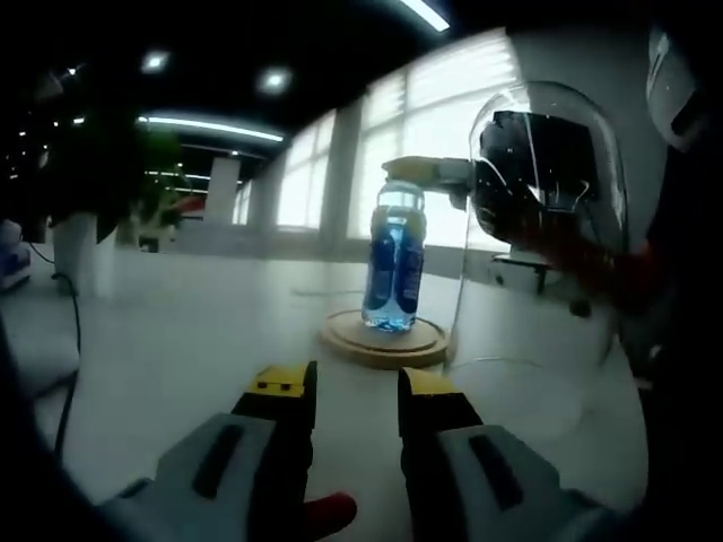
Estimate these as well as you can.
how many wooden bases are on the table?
there's one wooden base.
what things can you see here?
there's a bottle on a round wooden base, a clear dome, a white table, a plant, some windows and gripper fingers.
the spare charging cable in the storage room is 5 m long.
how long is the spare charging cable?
5 m
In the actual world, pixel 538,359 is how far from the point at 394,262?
Around 24 cm
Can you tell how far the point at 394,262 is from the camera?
Around 27 cm
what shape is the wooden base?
it's round, like a flat disc.
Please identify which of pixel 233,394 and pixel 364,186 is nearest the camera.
Pixel 233,394
